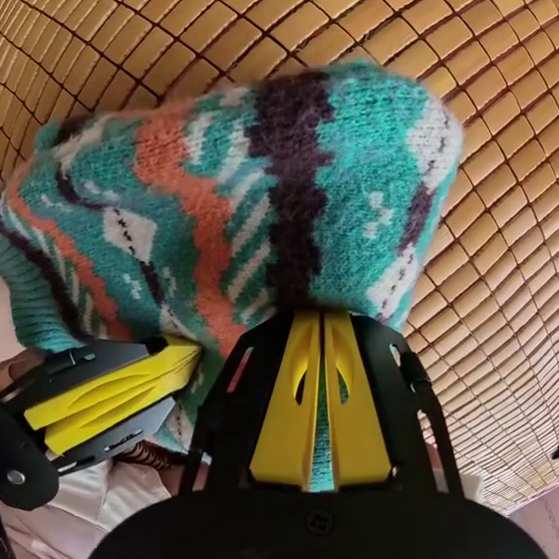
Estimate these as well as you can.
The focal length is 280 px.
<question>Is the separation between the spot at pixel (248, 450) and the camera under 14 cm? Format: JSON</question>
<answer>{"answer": true}</answer>
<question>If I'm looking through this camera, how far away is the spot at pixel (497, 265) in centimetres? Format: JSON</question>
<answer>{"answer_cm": 18.5}</answer>
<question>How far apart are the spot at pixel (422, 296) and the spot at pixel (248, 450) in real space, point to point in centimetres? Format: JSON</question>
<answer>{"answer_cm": 18.8}</answer>
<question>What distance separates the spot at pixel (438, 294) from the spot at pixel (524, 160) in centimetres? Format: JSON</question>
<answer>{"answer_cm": 13.1}</answer>
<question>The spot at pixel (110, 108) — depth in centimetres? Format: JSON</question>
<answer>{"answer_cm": 16.4}</answer>
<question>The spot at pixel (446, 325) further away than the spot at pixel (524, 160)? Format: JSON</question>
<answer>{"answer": true}</answer>
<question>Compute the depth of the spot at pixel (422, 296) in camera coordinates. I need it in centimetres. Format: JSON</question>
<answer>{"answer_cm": 20.2}</answer>
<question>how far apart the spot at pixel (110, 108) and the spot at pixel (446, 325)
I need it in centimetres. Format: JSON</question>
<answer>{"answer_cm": 31.6}</answer>
